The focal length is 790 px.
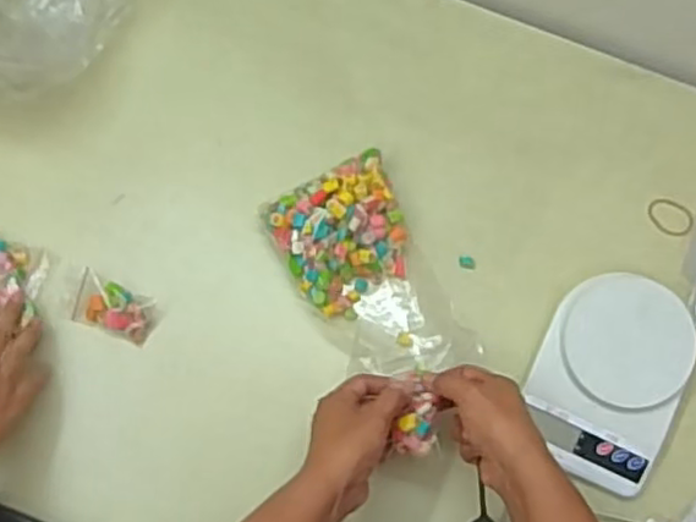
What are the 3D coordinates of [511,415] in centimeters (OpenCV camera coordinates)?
(12.1, 11.5, 57.3)

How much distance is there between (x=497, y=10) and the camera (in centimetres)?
79.9

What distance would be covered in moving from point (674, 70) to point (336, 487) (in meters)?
0.52

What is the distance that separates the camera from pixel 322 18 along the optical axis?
0.80 m

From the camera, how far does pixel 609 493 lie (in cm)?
68.6

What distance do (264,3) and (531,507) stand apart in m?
0.54

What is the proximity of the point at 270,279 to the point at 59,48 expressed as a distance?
26.3 centimetres

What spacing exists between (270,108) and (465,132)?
18.4 cm

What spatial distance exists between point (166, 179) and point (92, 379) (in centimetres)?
19.9

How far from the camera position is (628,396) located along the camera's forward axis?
678 mm

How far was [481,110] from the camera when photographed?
2.554 feet

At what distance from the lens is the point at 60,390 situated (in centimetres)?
70.3

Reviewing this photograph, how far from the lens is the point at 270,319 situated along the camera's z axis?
28.49 inches

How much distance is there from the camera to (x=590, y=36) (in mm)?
794

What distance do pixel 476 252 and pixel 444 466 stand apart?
7.88 inches

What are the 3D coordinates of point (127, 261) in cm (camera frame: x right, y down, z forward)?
(-20.0, 0.4, 73.1)

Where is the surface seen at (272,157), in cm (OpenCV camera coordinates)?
(-7.1, -9.1, 76.7)

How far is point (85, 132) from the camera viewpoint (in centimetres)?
77.4
